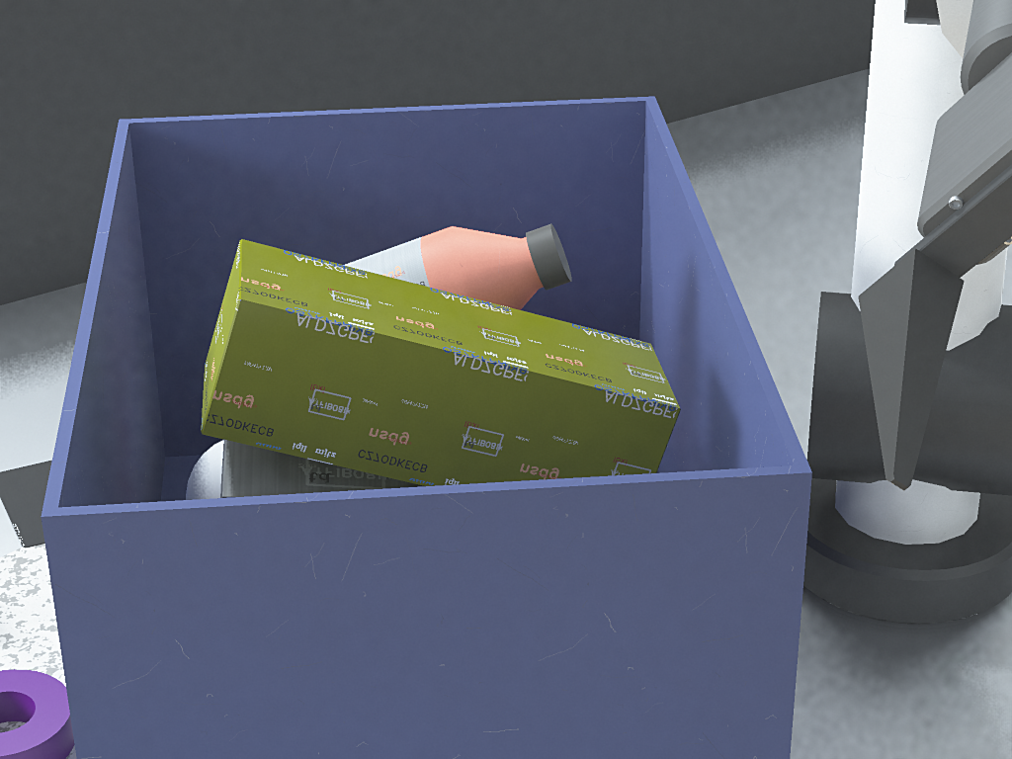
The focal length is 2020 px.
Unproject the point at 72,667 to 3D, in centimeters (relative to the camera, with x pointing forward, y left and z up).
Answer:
(81.0, 17.4, -11.5)

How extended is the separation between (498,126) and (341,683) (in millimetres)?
414

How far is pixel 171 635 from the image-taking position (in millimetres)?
807

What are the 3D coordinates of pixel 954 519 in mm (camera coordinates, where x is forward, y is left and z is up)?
(1077, -239, -75)

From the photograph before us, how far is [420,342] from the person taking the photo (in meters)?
0.874

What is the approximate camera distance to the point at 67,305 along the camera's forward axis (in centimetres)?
140.3

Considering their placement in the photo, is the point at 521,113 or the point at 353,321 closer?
the point at 353,321

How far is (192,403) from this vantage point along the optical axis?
1.206m

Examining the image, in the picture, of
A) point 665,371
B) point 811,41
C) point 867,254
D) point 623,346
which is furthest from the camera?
point 811,41

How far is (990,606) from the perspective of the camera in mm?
1080

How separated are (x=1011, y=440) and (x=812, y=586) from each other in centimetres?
13.9

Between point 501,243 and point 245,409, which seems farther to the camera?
point 501,243

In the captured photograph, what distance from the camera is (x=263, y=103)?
1454mm

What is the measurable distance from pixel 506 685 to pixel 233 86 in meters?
0.714

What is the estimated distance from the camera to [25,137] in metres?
1.362

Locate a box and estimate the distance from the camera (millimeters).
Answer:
(424, 379), 880 millimeters

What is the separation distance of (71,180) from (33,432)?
0.220 meters

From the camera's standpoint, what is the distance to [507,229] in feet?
3.835
